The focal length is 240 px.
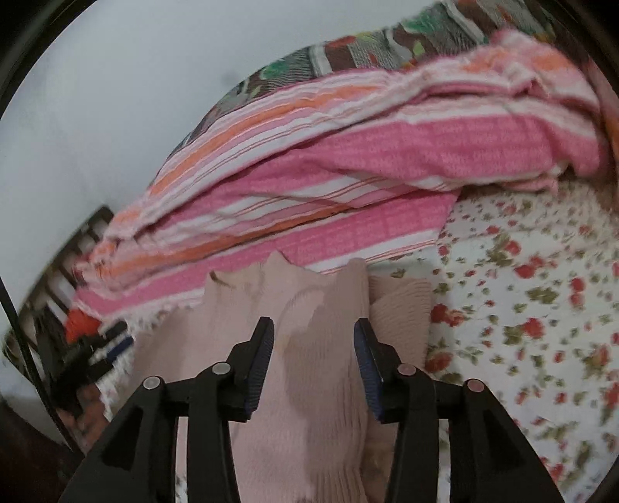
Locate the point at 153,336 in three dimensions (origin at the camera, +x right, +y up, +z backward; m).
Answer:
(-0.272, -0.123, -0.322)

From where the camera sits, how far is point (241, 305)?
282 millimetres

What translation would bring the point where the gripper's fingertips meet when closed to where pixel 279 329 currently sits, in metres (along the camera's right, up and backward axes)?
(-0.037, -0.030, -0.105)

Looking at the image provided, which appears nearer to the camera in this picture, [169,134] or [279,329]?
[279,329]

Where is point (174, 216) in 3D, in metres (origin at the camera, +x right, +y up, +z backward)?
(-0.251, 0.085, -0.369)

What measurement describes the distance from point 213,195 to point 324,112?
197mm

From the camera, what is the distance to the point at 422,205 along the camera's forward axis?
10.34 inches

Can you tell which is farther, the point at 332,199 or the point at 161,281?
the point at 161,281

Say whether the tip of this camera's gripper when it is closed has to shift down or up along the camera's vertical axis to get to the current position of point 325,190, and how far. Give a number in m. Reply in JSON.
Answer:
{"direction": "up", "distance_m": 0.124}

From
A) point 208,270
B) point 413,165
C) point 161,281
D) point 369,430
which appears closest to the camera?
point 369,430

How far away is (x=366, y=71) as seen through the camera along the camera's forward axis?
266 millimetres

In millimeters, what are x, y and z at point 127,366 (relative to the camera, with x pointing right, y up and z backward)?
(-356, -198, -318)

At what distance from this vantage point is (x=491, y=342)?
5.35 inches

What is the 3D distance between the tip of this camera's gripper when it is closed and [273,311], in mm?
133

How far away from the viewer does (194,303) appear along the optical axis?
36.5cm

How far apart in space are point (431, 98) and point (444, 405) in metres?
0.297

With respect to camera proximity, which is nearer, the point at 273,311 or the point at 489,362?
the point at 489,362

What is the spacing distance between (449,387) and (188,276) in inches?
18.45

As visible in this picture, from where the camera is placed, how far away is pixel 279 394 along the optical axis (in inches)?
6.73

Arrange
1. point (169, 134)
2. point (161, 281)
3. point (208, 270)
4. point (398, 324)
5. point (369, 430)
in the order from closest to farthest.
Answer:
1. point (369, 430)
2. point (398, 324)
3. point (208, 270)
4. point (161, 281)
5. point (169, 134)

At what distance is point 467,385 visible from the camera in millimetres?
65

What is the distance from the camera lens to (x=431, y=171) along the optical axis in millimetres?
223

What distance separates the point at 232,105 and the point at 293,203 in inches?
9.80

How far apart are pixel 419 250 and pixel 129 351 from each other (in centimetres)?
53.9

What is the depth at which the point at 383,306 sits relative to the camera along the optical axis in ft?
0.624

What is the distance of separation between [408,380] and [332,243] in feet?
0.773

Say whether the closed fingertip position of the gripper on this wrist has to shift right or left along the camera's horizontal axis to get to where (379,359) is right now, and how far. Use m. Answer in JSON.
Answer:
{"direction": "right", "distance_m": 0.025}
